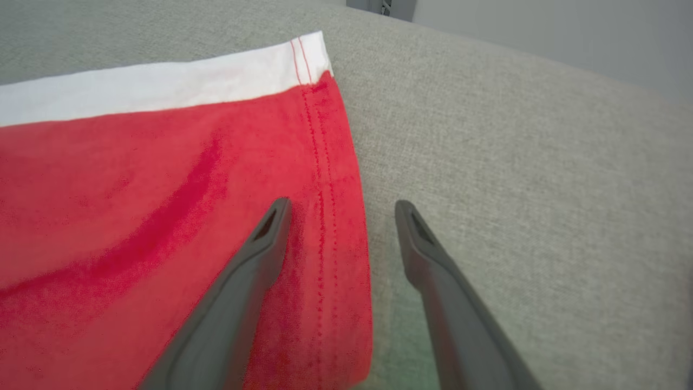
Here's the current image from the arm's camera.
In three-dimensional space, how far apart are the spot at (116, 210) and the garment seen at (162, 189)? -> About 21 mm.
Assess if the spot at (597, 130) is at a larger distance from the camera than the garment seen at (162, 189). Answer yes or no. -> Yes.
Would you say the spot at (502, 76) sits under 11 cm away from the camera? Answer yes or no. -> No.
